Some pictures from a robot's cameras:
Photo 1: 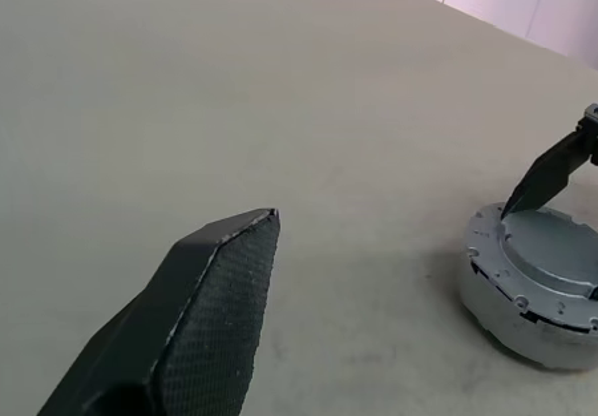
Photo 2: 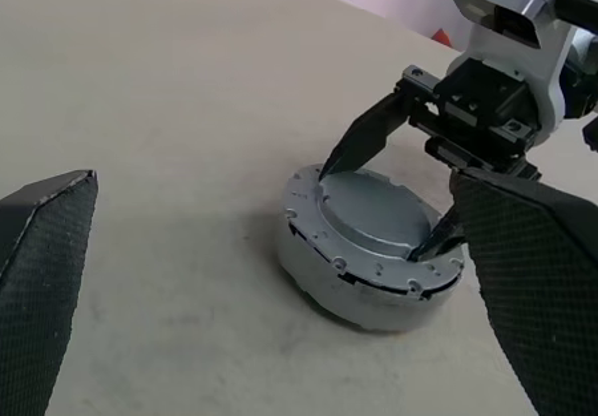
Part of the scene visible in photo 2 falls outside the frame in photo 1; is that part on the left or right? Right.
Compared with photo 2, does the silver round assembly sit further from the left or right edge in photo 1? Left.
